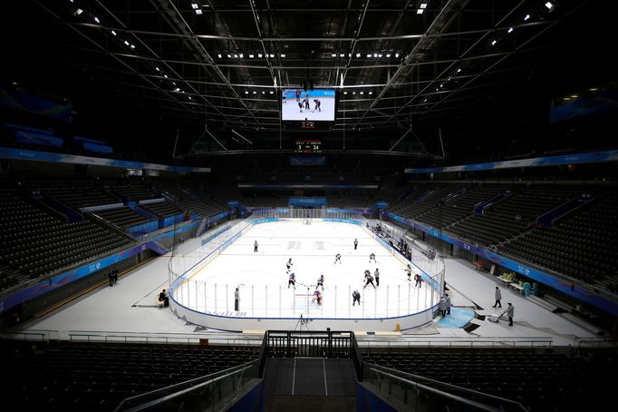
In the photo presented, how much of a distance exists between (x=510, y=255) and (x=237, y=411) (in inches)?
721

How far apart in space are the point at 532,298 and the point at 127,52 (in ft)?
84.6

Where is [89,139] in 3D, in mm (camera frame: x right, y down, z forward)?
(-19486, -5906, 26609)

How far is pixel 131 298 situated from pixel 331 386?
13.2 meters

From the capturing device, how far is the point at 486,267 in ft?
69.7

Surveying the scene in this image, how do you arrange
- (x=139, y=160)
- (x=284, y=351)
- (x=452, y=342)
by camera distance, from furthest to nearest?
(x=139, y=160), (x=452, y=342), (x=284, y=351)

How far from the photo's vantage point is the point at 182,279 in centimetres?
1667

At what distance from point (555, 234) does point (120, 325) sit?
75.6 ft

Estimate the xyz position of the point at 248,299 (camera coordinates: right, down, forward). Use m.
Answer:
(-3.00, 4.63, 14.96)

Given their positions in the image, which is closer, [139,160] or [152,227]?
[152,227]

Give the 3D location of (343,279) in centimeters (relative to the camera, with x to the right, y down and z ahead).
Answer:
(217, 454, 1866)

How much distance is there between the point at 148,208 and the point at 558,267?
3056 centimetres

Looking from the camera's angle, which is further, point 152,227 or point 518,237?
point 152,227

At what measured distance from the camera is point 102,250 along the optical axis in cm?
1755

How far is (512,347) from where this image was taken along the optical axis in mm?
10305

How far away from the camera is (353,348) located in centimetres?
746

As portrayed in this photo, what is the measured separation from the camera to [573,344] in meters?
11.0

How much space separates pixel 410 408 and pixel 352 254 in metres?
20.5

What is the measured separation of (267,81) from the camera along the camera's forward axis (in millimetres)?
24000

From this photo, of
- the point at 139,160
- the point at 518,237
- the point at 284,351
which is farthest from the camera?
the point at 139,160

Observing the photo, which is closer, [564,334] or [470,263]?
[564,334]

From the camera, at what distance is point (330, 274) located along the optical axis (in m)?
19.6

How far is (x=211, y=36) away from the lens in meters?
11.8
